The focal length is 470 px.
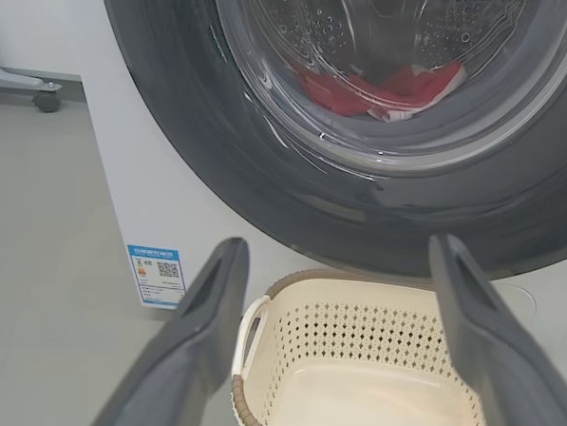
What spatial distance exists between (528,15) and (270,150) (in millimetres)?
246

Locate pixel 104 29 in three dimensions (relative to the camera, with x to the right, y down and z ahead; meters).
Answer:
(-0.154, -0.159, 0.410)

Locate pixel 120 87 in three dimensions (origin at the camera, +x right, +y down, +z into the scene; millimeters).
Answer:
(-150, -116, 442)

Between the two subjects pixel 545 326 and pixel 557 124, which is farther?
pixel 545 326

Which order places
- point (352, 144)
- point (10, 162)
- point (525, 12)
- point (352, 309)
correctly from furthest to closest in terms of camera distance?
point (10, 162) > point (352, 309) > point (352, 144) > point (525, 12)

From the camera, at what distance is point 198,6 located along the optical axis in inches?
14.81

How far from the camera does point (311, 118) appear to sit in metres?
0.434

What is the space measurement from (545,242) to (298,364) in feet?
1.023

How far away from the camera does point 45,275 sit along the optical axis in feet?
2.306

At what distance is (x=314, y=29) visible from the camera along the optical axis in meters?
0.418

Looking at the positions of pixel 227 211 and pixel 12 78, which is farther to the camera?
pixel 12 78

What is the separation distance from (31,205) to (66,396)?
0.387 meters

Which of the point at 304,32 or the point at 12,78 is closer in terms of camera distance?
the point at 304,32

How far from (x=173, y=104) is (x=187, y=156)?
0.048m

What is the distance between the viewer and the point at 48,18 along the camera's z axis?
0.912 m

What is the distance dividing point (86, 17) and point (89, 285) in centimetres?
40.0

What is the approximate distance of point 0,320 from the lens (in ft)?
2.113

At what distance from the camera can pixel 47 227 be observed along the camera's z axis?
785mm

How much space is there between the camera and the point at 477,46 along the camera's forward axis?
1.289 feet

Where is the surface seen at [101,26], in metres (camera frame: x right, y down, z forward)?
(-0.157, -0.161, 0.408)

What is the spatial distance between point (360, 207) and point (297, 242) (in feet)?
0.211

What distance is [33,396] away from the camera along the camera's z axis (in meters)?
0.561

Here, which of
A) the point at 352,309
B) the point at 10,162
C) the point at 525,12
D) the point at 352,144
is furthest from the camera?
the point at 10,162
